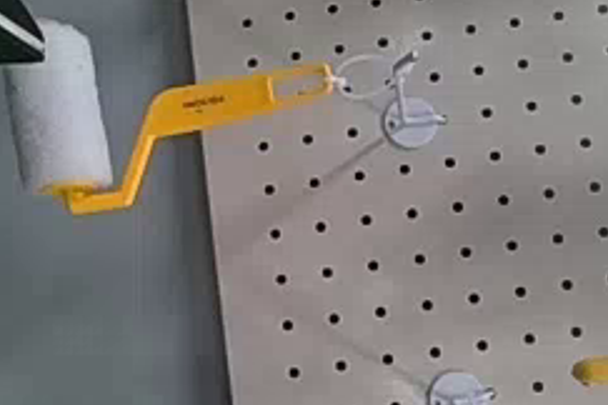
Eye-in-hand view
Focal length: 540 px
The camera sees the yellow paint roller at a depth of twenty-five centimetres.
